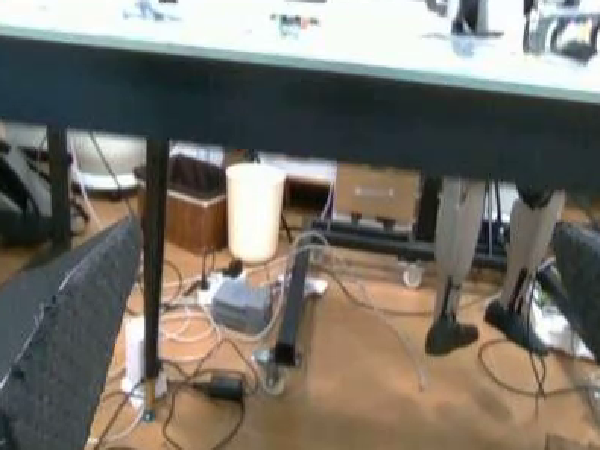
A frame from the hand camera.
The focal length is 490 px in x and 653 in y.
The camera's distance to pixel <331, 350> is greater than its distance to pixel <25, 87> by 1.29 metres.
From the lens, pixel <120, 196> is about 2.49 metres away.
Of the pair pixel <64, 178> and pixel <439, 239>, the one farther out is pixel <64, 178>.
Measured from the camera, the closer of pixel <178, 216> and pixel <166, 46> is pixel <166, 46>.
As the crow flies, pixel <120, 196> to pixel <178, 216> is 0.58 metres.
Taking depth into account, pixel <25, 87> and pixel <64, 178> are 1.67 metres apart.
